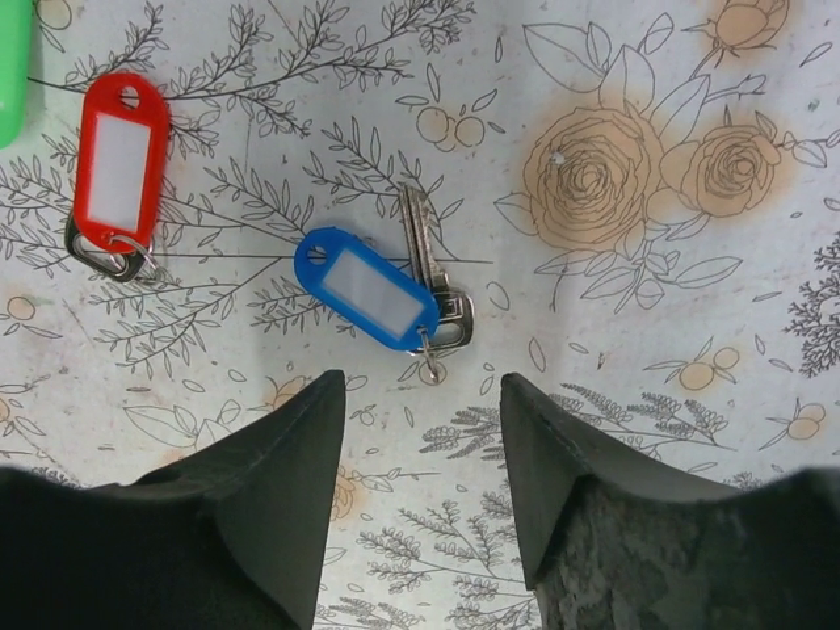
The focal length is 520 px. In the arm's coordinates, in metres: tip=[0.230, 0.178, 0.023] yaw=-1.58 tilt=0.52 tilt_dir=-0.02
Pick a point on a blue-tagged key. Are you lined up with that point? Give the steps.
Blue-tagged key: at (368, 289)
Where the gripper would land: (422, 358)
Error right in the picture ~ -0.016 m
Error up in the picture ~ 0.024 m
Picture right, in the arm's axes = (cos(yaw), sin(yaw)) = (cos(-1.58), sin(-1.58)) = (-0.009, -1.000)
Picture up, in the arm's axes = (-sin(yaw), cos(yaw)) = (1.000, -0.009)
Move = error right * picture right + error up * picture up = -0.016 * (-0.009, -1.000) + 0.024 * (1.000, -0.009) = (0.024, 0.016) m
New position = tip + move = (0.230, 0.178) + (0.024, 0.016) = (0.254, 0.194) m
Length of the move = sqrt(0.024**2 + 0.016**2) = 0.029 m
Lined up (within 0.02 m)? 0.029 >= 0.02, so no
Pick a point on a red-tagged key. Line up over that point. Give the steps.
Red-tagged key: at (121, 171)
Where the gripper would land: (422, 358)
Error right in the picture ~ -0.083 m
Error up in the picture ~ 0.060 m
Picture right, in the arm's axes = (cos(yaw), sin(yaw)) = (cos(-1.58), sin(-1.58)) = (-0.009, -1.000)
Picture up, in the arm's axes = (-sin(yaw), cos(yaw)) = (1.000, -0.009)
Move = error right * picture right + error up * picture up = -0.083 * (-0.009, -1.000) + 0.060 * (1.000, -0.009) = (0.061, 0.082) m
New position = tip + move = (0.230, 0.178) + (0.061, 0.082) = (0.291, 0.260) m
Length of the move = sqrt(0.061**2 + 0.082**2) = 0.102 m
Lined up before moving (within 0.02 m)? 0.102 >= 0.02, so no
